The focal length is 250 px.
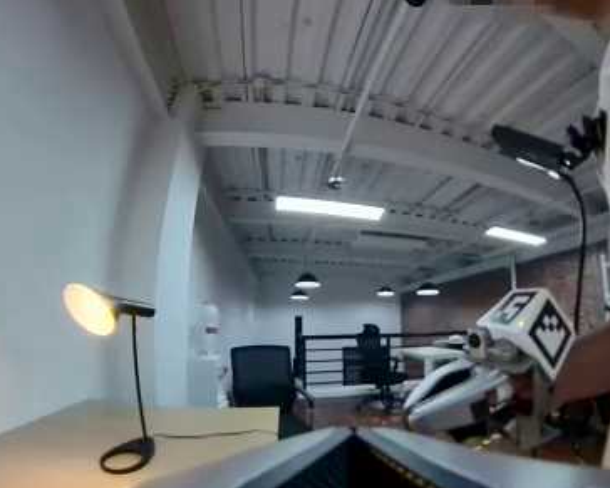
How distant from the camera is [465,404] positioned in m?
0.161

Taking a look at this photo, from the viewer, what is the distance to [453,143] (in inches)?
83.38

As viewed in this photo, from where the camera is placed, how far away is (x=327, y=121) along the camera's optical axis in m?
2.024

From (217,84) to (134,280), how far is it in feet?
4.941

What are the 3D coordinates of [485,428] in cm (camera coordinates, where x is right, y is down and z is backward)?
(18.2, 17.7, -17.1)

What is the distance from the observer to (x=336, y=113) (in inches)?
81.13

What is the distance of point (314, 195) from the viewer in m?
3.449

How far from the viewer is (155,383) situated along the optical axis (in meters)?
1.179

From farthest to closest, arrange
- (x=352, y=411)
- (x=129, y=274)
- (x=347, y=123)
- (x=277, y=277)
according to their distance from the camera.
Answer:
1. (x=277, y=277)
2. (x=352, y=411)
3. (x=347, y=123)
4. (x=129, y=274)

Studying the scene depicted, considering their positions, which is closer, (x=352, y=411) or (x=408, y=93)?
(x=408, y=93)

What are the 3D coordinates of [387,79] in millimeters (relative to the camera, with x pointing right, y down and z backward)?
(567, -1235, -1732)

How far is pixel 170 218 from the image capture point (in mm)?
1566

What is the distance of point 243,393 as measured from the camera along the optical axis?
59.67 inches

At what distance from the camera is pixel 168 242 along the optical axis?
1.547 meters

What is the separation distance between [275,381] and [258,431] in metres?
0.984

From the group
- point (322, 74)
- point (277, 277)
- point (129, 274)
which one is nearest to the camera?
point (129, 274)

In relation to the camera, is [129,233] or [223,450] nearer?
[223,450]

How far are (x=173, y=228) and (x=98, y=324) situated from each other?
1.218 m

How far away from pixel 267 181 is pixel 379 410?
10.211ft

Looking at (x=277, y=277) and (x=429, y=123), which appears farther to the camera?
(x=277, y=277)

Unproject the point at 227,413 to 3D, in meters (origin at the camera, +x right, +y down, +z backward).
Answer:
(-0.339, 0.672, -0.868)

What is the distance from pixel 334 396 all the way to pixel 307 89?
11.811 ft

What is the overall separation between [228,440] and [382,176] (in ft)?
9.743
